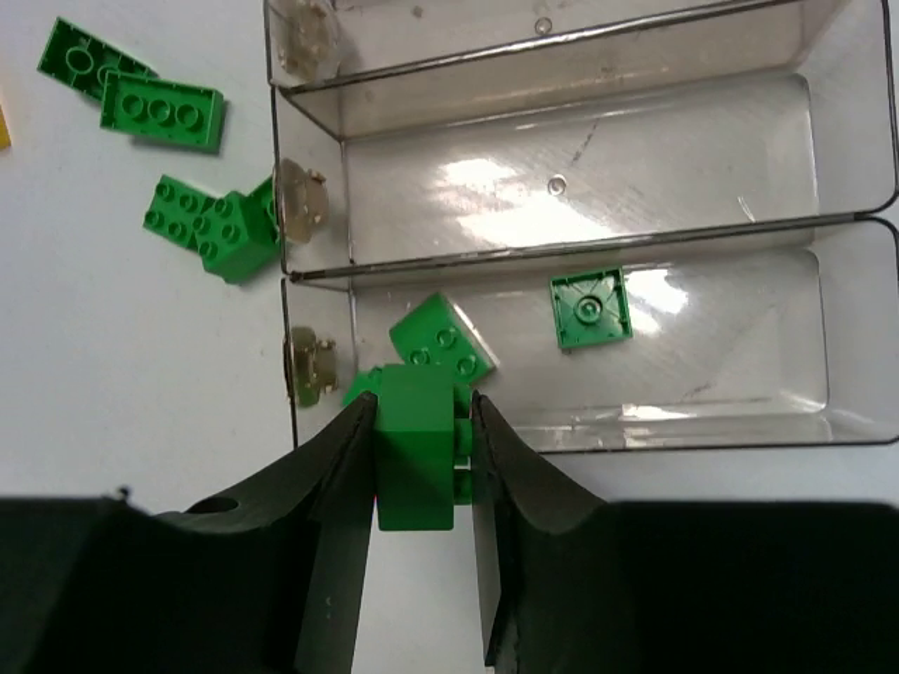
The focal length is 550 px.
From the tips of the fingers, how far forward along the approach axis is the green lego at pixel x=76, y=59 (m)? 0.232 m.
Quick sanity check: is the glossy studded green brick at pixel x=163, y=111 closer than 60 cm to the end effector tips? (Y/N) Y
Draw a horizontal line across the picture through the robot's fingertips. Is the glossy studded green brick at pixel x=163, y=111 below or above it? In the picture, the glossy studded green brick at pixel x=163, y=111 is above the robot's fingertips.
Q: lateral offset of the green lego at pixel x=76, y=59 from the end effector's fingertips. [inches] Approximately 8.0 in to the left.
